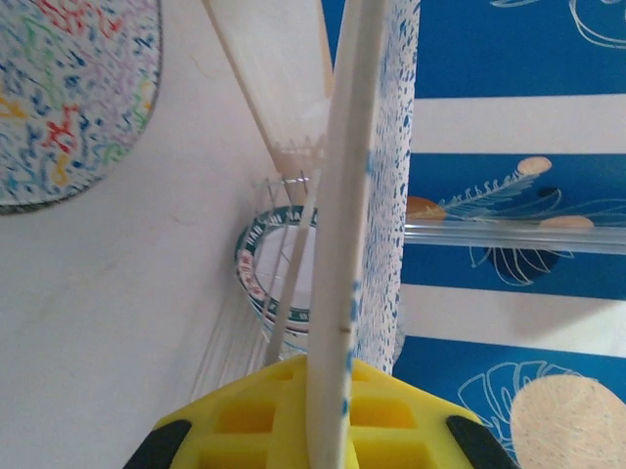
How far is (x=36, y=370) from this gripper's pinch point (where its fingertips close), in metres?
0.236

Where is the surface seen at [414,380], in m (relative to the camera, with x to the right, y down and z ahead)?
(0.201, 0.293, 0.765)

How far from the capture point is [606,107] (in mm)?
500

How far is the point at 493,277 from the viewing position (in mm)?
822

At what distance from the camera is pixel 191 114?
405 millimetres

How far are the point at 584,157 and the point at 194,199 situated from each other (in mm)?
586

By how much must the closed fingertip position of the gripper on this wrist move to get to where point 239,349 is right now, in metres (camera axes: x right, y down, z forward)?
(-0.110, 0.134, 0.468)

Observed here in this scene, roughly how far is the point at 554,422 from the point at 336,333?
838 millimetres

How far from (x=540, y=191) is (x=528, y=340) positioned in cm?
29.7

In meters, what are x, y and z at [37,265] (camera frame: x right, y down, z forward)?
(-0.172, 0.020, 0.238)

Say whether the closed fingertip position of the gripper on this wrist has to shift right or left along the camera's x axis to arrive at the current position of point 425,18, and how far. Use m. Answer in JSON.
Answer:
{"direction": "right", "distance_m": 0.122}

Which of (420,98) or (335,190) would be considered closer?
(335,190)

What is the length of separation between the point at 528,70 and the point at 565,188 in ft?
0.998

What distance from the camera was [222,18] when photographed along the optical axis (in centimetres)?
44.7

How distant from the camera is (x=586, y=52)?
0.430 metres

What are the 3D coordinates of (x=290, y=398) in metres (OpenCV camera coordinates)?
(-0.004, 0.031, 0.071)

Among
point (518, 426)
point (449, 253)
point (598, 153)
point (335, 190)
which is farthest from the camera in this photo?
point (449, 253)

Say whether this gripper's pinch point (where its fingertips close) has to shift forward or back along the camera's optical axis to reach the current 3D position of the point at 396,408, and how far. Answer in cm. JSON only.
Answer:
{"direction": "back", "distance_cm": 2.3}

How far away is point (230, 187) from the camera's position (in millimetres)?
508

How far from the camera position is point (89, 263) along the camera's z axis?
0.916 feet

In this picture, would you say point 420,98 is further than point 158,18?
Yes

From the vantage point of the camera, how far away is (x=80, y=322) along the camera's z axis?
274 millimetres

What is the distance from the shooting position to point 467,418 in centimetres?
6.3

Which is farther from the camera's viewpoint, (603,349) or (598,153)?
(603,349)

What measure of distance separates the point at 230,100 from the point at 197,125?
9.8 cm

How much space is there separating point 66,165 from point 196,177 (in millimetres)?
197

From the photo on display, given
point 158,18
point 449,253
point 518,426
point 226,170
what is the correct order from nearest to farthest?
point 158,18, point 226,170, point 518,426, point 449,253
